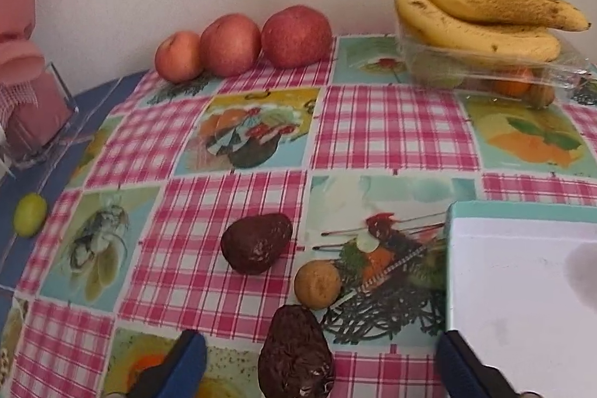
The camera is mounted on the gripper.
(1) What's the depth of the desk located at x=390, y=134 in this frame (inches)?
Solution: The camera is separated from the desk located at x=390, y=134 by 9.4 in.
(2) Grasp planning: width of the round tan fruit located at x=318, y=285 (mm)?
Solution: The breadth of the round tan fruit located at x=318, y=285 is about 25 mm.
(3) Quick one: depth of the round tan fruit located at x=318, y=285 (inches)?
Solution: Along the camera's viewing axis, the round tan fruit located at x=318, y=285 is 6.6 in out.
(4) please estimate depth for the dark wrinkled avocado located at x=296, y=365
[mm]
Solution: Seen from the camera, the dark wrinkled avocado located at x=296, y=365 lies at a depth of 138 mm.
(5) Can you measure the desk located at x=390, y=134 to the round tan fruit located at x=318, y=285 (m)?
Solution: Measured point to point, the desk located at x=390, y=134 and the round tan fruit located at x=318, y=285 are 0.139 m apart.
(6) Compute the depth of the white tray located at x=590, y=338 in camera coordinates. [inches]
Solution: In camera coordinates, the white tray located at x=590, y=338 has a depth of 5.5 in.
